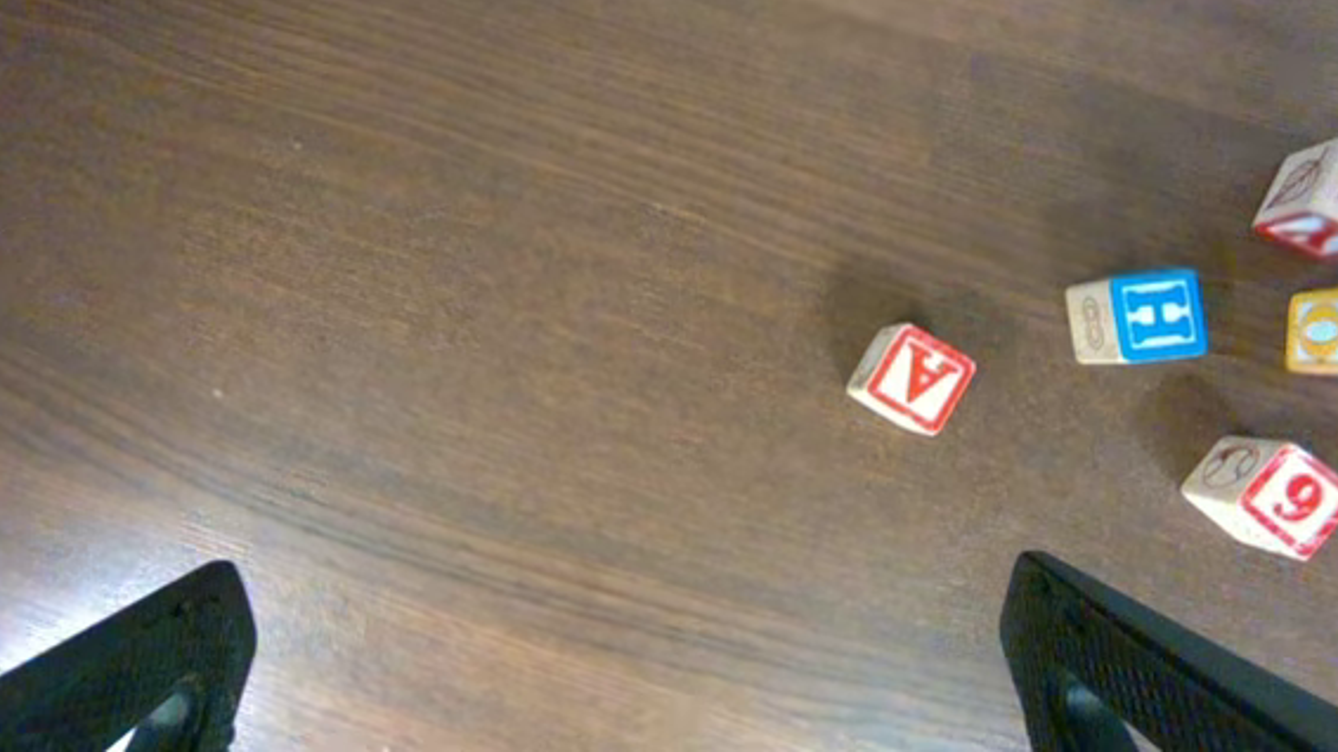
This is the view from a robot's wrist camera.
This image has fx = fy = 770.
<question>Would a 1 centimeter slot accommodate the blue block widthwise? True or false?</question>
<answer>False.</answer>
